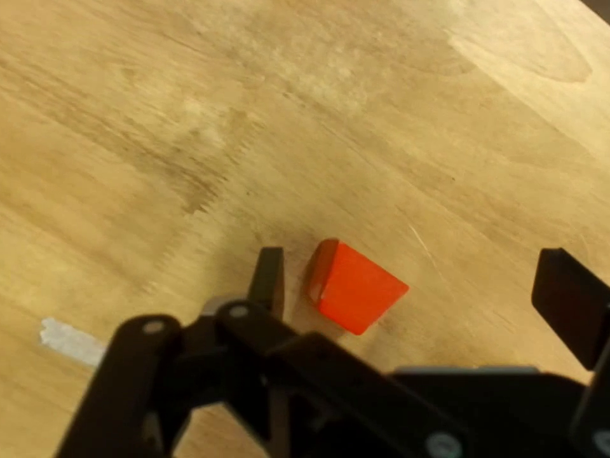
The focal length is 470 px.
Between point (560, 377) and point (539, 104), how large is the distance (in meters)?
0.237

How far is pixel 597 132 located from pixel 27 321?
0.342m

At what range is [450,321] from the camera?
258 mm

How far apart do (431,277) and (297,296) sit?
0.076 m

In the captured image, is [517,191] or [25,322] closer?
[25,322]

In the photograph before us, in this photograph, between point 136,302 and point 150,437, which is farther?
point 136,302

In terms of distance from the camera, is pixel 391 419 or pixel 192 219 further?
pixel 192 219

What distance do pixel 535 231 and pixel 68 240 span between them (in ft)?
0.838

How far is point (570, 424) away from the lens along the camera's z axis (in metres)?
0.073

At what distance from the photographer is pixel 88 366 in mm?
230

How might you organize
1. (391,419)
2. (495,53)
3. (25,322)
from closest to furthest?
(391,419), (25,322), (495,53)

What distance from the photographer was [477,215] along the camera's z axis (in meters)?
0.263

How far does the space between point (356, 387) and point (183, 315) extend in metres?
0.169

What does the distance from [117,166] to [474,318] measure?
206 mm

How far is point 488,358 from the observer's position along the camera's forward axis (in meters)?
0.261

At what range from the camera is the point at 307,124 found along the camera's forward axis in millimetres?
247

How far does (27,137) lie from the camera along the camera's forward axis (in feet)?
0.742

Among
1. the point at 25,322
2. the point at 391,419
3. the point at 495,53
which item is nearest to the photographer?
the point at 391,419

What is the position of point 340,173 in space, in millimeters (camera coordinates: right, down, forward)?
(19, -30, 249)

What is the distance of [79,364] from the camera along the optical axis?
0.229 m

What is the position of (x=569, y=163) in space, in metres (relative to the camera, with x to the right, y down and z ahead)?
(0.167, -0.041, 0.286)

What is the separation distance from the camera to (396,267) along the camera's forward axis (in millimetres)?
254

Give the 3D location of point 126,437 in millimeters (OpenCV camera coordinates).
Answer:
(-29, 34, 78)
